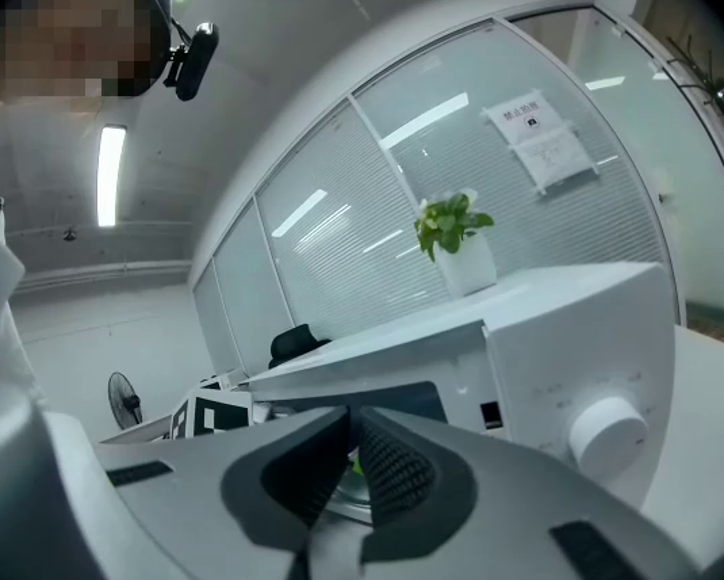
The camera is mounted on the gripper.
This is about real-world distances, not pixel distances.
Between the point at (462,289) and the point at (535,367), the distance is 19.4 centimeters.
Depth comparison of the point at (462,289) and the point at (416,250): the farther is the point at (416,250).
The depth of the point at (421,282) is 94.5 centimeters.
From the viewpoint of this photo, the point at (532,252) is 70.2 centimeters away.
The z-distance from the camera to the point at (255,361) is 174.7 centimeters.
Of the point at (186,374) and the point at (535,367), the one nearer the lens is the point at (535,367).
